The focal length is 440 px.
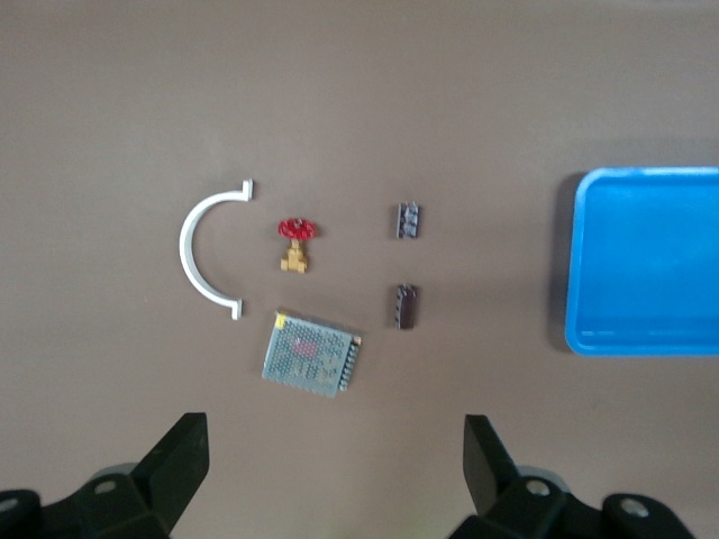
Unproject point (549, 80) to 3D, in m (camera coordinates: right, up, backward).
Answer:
(0.255, 0.265, -0.589)

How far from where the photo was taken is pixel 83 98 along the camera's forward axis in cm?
60.1

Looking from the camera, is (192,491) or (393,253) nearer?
(192,491)

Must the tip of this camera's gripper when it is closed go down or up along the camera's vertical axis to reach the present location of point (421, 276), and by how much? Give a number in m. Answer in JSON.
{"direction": "up", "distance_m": 0.059}

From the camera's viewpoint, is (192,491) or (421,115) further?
(421,115)

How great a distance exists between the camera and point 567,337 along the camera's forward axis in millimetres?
619

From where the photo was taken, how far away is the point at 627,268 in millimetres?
631

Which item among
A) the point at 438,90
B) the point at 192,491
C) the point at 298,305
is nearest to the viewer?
the point at 192,491

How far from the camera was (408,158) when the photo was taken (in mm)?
610

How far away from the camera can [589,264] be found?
0.631m

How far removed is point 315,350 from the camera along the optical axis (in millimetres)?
629

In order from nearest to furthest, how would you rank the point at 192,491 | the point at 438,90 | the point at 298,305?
the point at 192,491
the point at 438,90
the point at 298,305

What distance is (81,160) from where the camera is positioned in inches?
24.25

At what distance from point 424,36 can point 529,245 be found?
0.324 meters

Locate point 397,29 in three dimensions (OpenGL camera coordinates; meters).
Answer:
(0.046, 0.329, -0.581)

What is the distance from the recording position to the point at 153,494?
116mm

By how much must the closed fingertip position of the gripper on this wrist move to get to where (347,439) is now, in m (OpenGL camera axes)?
(-0.014, -0.199, -0.521)

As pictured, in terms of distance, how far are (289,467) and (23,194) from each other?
1.875ft

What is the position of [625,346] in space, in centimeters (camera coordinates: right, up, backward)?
(37.8, -10.4, -62.3)

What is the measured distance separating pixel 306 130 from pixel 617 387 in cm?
60.4

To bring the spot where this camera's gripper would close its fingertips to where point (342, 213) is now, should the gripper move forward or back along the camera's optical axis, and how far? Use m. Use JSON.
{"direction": "forward", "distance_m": 0.460}

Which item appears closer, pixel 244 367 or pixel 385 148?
pixel 385 148

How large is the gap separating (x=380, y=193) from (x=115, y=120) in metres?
0.386

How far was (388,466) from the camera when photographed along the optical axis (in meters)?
0.693

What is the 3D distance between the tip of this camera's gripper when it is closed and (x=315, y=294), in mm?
487

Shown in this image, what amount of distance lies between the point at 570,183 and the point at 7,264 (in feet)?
2.731

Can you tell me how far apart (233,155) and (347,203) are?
0.175m
